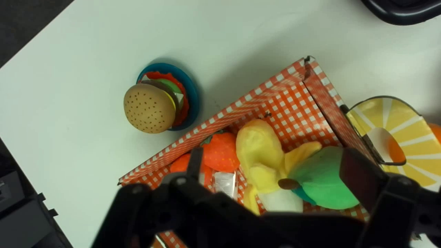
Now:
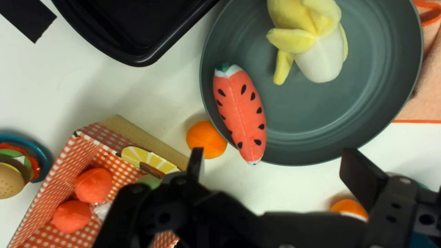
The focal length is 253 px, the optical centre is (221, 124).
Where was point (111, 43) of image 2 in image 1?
out of view
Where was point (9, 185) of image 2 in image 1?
[163, 118]
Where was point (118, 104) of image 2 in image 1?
hidden
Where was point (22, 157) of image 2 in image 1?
[180, 95]
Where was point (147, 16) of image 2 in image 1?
out of view
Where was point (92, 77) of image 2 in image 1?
[302, 27]
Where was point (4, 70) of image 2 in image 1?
out of view
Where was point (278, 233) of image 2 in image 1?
on the gripper
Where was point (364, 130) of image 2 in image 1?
out of view
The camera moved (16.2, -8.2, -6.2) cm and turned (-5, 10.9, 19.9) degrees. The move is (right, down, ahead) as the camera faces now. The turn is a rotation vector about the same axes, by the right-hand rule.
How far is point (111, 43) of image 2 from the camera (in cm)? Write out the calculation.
Same point in image 1: out of view, so can't triangulate
Depth: about 28.8 cm
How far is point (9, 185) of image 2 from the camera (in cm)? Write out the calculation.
Same point in image 1: (163, 118)
Lens distortion: small
Without the rotation = (163, 118) rotated by (5, -10.9, -19.9) degrees = (108, 125)
Parallax in x = 108 - 9 = 99 px
Pixels from centre = 108 - 221 = -113 px
Depth = (focal length * move right - pixels from centre * move ahead) / parallax = (253 * 16.2 - (-113) * (-6.2)) / 99 = (4098.6 - 700.6) / 99 = 3398 / 99 = 34.3 cm
